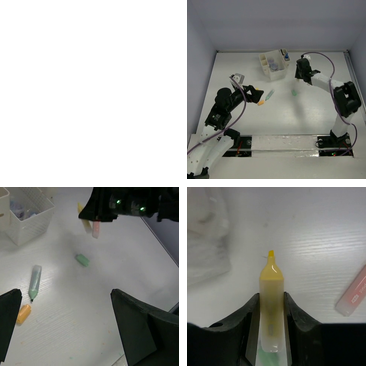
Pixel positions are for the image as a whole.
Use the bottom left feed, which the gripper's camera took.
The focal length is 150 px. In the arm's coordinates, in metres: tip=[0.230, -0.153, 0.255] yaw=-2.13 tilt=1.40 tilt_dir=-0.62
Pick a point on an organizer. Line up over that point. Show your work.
Organizer: pixel (26, 220)
Going straight down, the gripper lands at: (32, 329)
Error right in the picture ≈ -0.057 m
Error up in the picture ≈ 0.229 m
Picture right, in the arm's axes = (cos(yaw), sin(yaw)) = (cos(-2.13), sin(-2.13)) = (-0.531, -0.848)
Picture up, in the arm's axes = (-sin(yaw), cos(yaw)) = (0.848, -0.531)
Move = error right × picture right + error up × picture up = -0.057 × (-0.531, -0.848) + 0.229 × (0.848, -0.531) = (0.224, -0.073) m
Target = tip + move = (0.230, -0.153) + (0.224, -0.073) = (0.454, -0.226) m
Length of the move = √(0.224² + (-0.073)²) = 0.236 m
Lined up to begin with (within 0.02 m)? 0.236 ≥ 0.02, so no
